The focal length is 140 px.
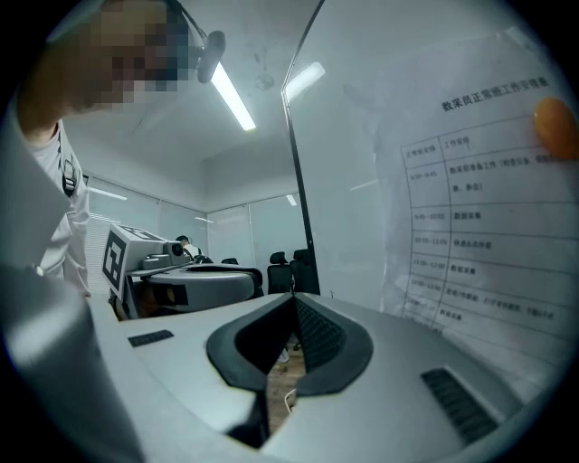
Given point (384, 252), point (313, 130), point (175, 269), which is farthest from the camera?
point (313, 130)

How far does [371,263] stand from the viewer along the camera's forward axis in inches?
4.78

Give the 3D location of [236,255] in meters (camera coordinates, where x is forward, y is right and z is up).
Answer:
(2.645, -1.124, -0.548)

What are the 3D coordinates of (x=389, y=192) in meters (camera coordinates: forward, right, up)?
(0.095, 0.079, 0.030)

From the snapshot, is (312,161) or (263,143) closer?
(312,161)

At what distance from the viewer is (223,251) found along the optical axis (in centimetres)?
271.3

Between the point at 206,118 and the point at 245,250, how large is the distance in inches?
99.74

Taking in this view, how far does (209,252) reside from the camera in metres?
2.767

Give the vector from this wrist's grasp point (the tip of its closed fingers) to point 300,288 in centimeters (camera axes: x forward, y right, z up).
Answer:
(173.1, 13.5, -80.2)

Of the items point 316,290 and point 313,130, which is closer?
point 313,130

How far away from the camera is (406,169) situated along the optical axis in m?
0.077

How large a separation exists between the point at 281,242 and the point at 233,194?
146.0cm

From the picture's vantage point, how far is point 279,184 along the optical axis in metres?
2.612

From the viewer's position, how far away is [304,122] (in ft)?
0.724

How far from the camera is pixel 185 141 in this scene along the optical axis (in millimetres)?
2031

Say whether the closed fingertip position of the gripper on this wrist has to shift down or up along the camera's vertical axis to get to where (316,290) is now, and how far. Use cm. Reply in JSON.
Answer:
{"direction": "down", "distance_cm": 6.3}

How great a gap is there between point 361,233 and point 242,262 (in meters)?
2.778

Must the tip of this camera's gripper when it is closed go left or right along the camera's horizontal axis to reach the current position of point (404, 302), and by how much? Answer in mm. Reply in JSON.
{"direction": "right", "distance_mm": 100}

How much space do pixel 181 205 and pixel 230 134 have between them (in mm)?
1684

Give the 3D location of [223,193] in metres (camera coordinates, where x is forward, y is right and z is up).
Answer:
(2.791, -1.523, 0.790)

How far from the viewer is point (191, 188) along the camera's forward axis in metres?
2.472

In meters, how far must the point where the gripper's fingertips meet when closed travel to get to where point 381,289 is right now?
0.092

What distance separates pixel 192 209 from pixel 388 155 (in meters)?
3.238

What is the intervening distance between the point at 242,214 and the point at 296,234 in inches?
46.25

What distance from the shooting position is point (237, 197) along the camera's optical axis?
2.725 m

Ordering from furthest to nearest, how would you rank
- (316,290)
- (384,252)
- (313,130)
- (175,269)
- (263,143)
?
(263,143), (316,290), (313,130), (175,269), (384,252)

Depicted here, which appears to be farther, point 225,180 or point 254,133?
point 225,180
